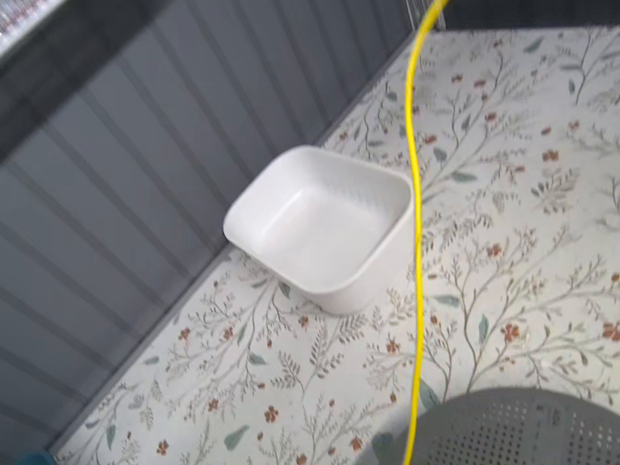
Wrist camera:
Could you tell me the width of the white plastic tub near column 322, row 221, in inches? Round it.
7 in.

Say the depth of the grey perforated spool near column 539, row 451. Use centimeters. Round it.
27 cm.

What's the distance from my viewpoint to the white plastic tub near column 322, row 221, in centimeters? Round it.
59 cm.

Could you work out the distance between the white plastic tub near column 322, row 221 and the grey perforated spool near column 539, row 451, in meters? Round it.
0.38 m.

